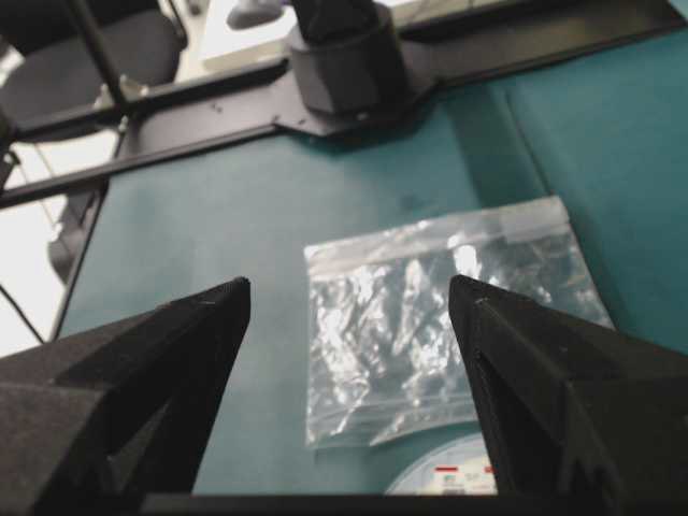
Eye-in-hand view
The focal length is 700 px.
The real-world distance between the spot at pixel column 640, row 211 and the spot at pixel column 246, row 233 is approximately 337 millimeters.
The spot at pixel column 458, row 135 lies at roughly 679 millimeters from the camera.
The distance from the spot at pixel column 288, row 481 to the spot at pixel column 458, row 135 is 380 millimeters.
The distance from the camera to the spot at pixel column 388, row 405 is 473 millimeters.
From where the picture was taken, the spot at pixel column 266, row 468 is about 464 millimeters away.
